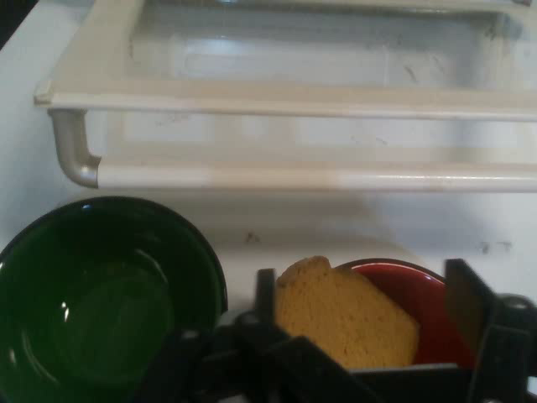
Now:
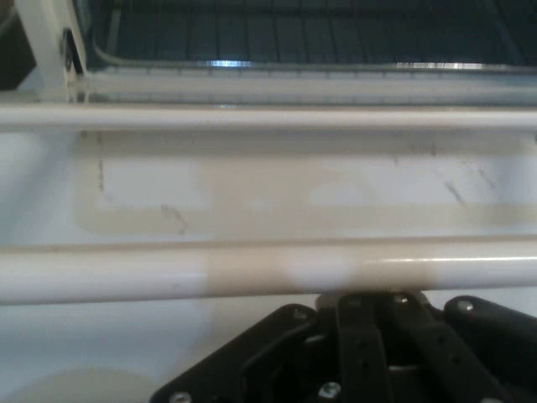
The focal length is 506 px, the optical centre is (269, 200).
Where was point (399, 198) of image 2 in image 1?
[366, 77]
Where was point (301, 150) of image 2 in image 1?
[291, 34]
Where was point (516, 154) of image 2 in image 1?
[466, 46]
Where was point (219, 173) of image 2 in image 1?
[223, 50]
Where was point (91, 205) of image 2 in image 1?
[123, 69]
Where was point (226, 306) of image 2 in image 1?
[226, 148]
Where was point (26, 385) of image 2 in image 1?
[84, 191]
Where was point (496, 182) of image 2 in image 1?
[445, 68]
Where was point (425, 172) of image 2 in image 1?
[390, 57]
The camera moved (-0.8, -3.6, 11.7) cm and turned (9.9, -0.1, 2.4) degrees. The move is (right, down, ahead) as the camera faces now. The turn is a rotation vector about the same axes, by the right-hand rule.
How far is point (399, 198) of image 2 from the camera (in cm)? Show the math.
Same point in image 1: (366, 77)
Lens distortion: small
Without the rotation = (366, 77) rotated by (-9.9, 0.1, -2.4) degrees = (361, 163)
Disparity in x = 361 − 399 = -38 px
Pixels from centre = 361 − 269 = 92 px
Depth = (focal length × move right − pixels from centre × move ahead) / disparity = (506 × (-0.8) − 92 × 11.7) / (-38) = (-404.8 − 1076.4) / (-38) = -1481.2 / (-38) = 39.0 cm
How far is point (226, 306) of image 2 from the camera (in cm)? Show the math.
Same point in image 1: (226, 148)
Lens distortion: small
Without the rotation = (226, 148) rotated by (-9.9, 0.1, -2.4) degrees = (227, 237)
Disparity in y = 237 − 306 = -69 px
Pixels from centre = 237 − 200 = 37 px
Depth = (focal length × move down − pixels from centre × move ahead) / disparity = (506 × (-3.6) − 37 × 11.7) / (-69) = (-1821.6 − 432.9) / (-69) = -2254.5 / (-69) = 32.7 cm
